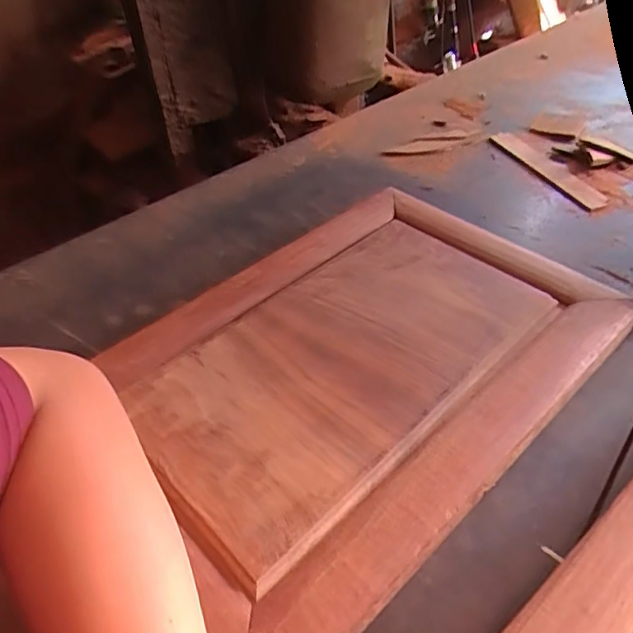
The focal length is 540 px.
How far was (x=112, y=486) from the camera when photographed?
246mm

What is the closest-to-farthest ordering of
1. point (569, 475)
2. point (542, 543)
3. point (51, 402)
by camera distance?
point (51, 402)
point (542, 543)
point (569, 475)

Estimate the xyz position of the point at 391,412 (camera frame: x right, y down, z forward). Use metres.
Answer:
(0.045, 0.058, 0.330)

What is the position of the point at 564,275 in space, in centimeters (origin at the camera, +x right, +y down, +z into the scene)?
(19.4, -3.2, 42.4)

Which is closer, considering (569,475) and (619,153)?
(569,475)

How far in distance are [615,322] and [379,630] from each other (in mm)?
264

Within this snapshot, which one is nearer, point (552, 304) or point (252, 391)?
point (252, 391)

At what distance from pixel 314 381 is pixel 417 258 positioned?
15.4 cm

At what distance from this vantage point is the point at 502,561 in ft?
0.972

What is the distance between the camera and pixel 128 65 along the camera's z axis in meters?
1.061

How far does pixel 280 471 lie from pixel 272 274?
6.91 inches

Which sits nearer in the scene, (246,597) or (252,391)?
(246,597)

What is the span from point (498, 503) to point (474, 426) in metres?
0.046

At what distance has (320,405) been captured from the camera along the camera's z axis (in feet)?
1.093

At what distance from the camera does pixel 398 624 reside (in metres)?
0.274

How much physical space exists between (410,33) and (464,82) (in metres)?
1.721

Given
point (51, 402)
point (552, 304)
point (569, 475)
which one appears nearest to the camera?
point (51, 402)

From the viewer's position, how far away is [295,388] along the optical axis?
344mm

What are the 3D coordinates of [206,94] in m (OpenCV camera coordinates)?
(-0.165, -0.332, 0.811)

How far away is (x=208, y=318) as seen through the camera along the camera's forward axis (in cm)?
39.9

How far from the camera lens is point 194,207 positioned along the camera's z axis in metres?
0.552

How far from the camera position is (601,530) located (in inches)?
10.94

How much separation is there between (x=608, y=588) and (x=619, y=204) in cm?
41.2
